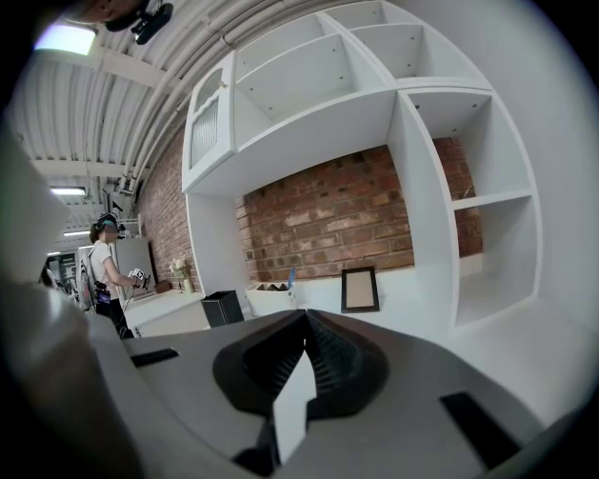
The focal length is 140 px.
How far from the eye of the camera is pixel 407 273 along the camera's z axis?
0.38 meters

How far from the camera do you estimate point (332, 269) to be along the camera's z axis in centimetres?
56.5

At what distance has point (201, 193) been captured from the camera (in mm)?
497

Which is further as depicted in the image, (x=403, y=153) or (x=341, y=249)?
(x=341, y=249)

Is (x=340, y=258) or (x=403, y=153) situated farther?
(x=340, y=258)

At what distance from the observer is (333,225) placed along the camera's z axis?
0.55 metres

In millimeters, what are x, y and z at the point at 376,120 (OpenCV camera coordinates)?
(190, -299, 272)

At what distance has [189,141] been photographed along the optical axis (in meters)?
0.42

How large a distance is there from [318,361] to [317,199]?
0.54 meters

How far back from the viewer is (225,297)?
15.99 inches

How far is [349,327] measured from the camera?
0.245 ft

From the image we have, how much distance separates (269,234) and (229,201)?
0.25 m

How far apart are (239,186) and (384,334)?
0.61m

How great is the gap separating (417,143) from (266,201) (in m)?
0.61

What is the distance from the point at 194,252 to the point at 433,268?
70.5 centimetres

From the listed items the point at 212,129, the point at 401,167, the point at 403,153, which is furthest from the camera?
the point at 212,129

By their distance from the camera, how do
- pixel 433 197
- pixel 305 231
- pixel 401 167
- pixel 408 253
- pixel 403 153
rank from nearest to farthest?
1. pixel 433 197
2. pixel 403 153
3. pixel 401 167
4. pixel 408 253
5. pixel 305 231

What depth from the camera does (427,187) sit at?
219mm

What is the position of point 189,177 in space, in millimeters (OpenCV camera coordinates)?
(-387, -215, 413)

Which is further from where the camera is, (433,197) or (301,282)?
(301,282)

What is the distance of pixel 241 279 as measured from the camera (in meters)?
0.62

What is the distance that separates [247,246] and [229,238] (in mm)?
151

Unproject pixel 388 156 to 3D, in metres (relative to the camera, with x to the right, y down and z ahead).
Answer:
(0.324, -0.307, 0.436)
